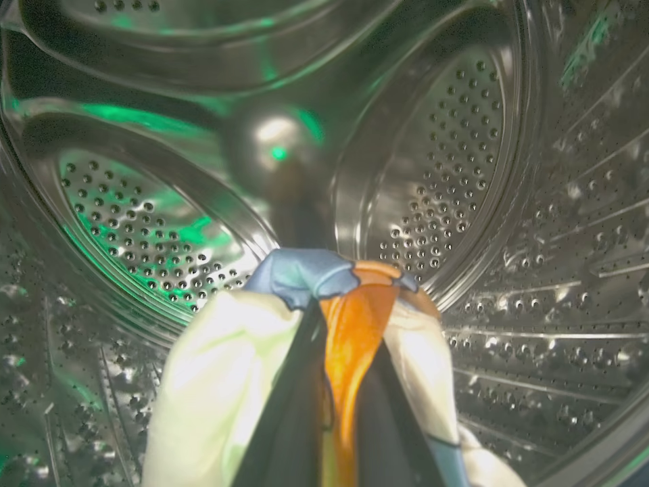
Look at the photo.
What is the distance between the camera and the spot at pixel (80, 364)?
about 31.6 centimeters
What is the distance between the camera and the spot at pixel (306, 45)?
about 28.2 centimeters
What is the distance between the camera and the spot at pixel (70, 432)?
about 26.8 centimeters
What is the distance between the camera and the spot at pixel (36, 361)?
about 28.3 centimeters
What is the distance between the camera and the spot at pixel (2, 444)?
about 22.5 centimeters
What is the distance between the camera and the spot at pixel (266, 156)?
about 32.3 centimeters
